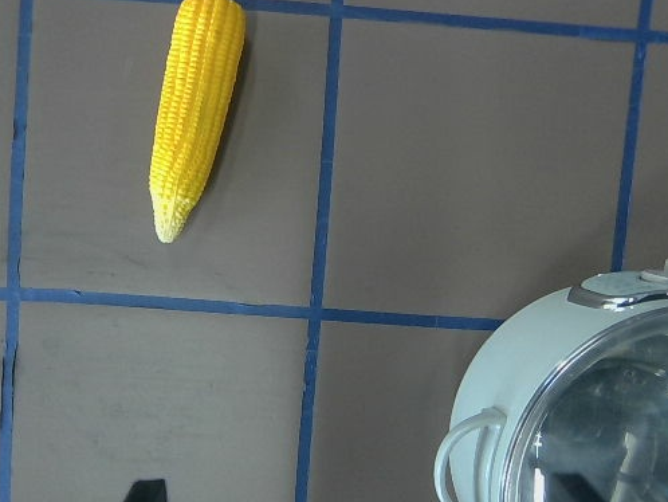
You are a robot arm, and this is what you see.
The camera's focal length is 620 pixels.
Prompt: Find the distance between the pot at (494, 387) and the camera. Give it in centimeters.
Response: The camera is 41.5 cm from the pot at (494, 387).

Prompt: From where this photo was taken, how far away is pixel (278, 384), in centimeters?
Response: 49.6 cm, roughly.

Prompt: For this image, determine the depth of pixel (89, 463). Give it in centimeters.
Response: Maybe 48.8 cm.

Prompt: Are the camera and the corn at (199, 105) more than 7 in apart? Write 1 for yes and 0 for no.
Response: 1

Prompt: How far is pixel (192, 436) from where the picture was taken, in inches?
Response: Depth: 19.4 in.

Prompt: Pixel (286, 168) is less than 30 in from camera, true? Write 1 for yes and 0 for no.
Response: 1

